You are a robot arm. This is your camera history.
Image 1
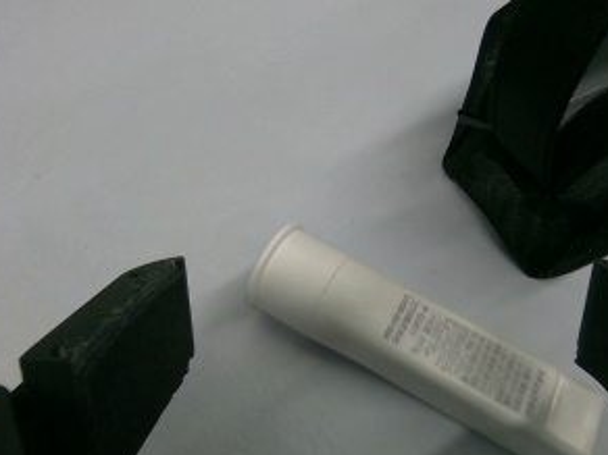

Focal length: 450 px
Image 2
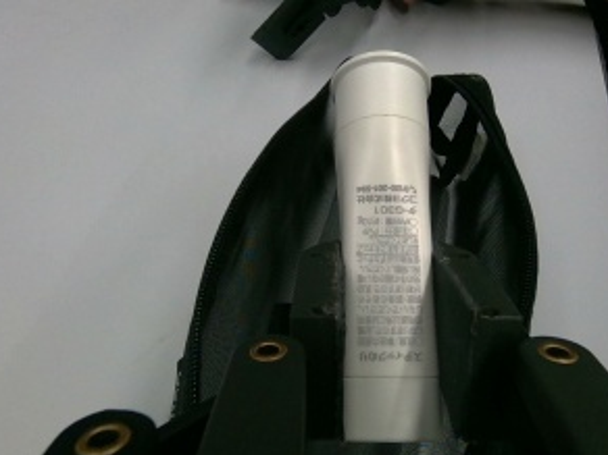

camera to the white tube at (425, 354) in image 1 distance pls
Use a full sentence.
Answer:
The camera depth at the white tube at (425, 354) in image 1 is 11 centimeters.
